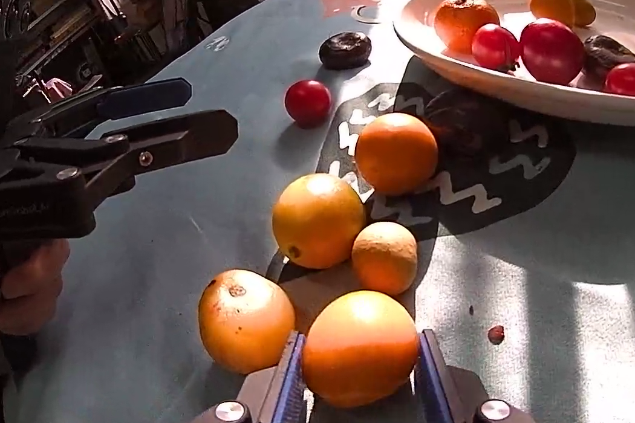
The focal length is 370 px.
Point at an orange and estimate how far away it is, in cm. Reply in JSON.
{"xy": [360, 345], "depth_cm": 10.3}
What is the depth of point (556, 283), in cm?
12.7
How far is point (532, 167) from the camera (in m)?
0.164
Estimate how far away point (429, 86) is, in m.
0.222
